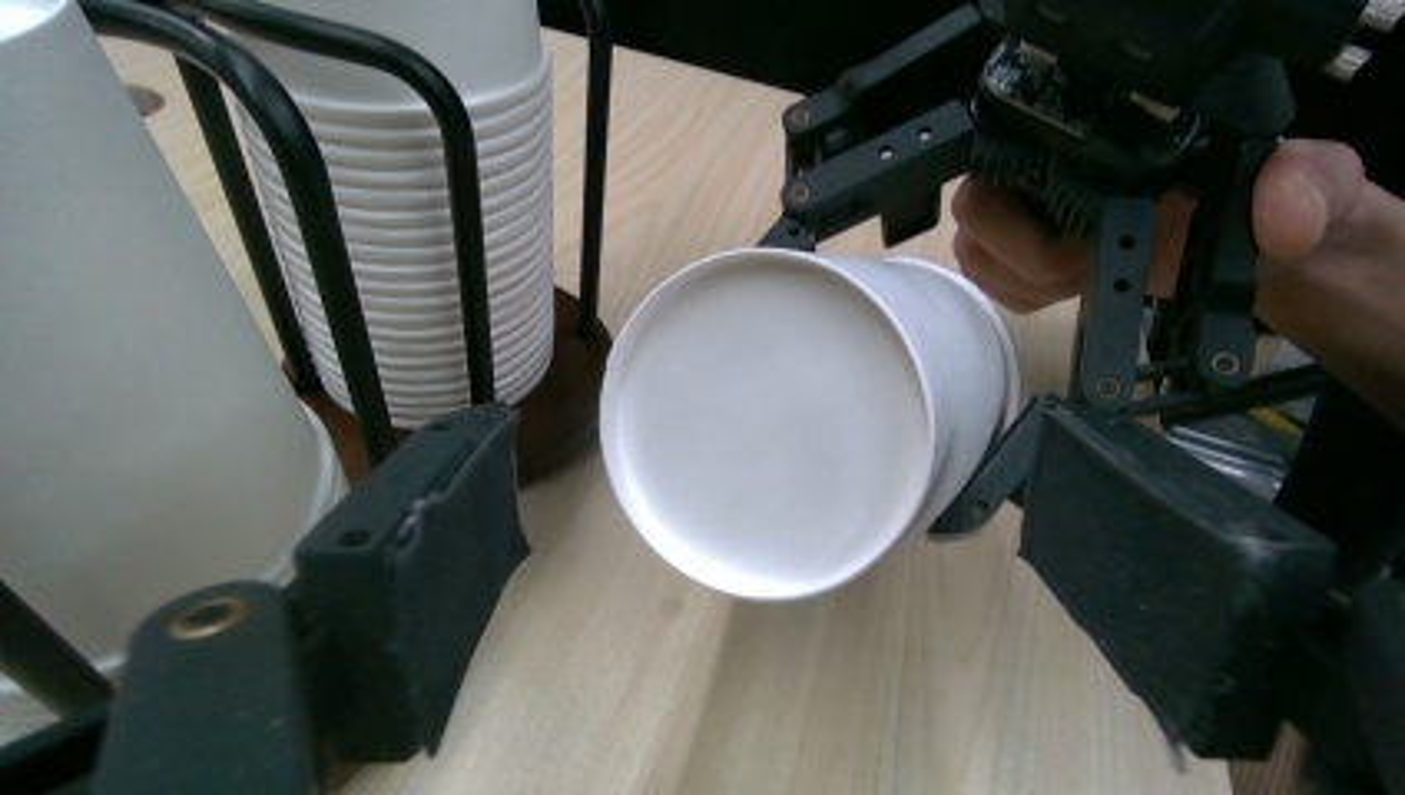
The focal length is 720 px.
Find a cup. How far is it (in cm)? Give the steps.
Location: (813, 392)
Edges: (810, 253), (810, 594)
Size in the image = 594 − 253 = 341 px
Actual size ≈ 5.1 cm
Distance from the camera = focal length × actual size / size in the image = 720 × 5.1 / 341 = 10.8 cm
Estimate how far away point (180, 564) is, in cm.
11.7
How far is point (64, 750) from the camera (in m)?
0.055
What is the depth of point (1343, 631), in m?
0.060
